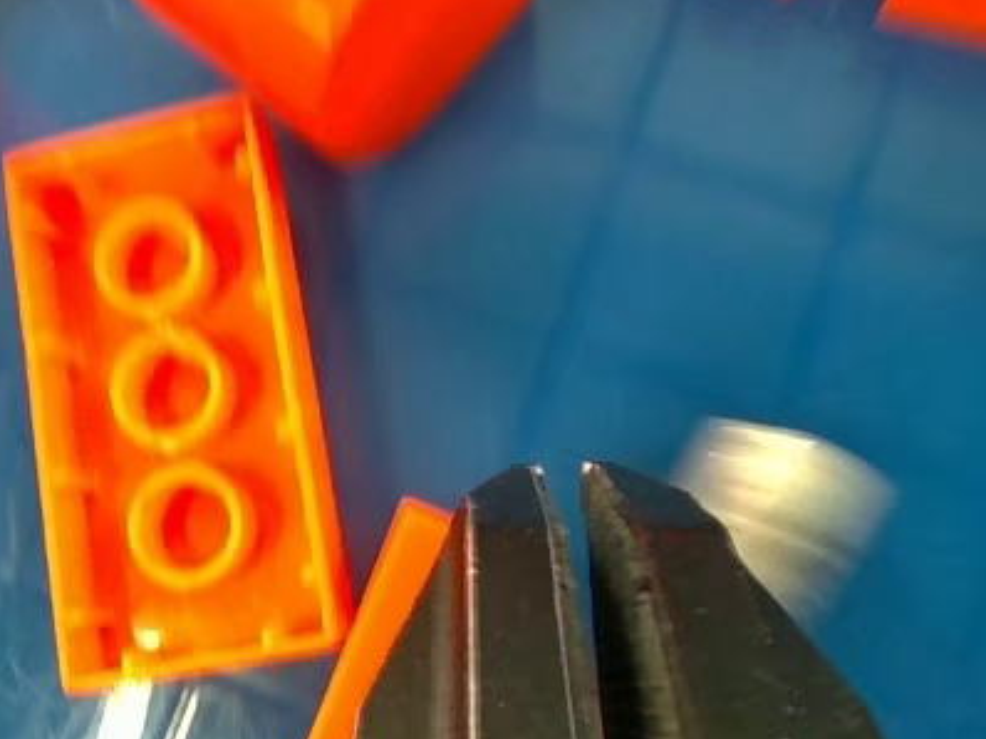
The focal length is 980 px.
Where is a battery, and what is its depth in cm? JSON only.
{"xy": [781, 499], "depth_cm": 11.4}
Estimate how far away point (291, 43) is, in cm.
10.5
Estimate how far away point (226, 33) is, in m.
0.110
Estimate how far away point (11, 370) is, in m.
0.128
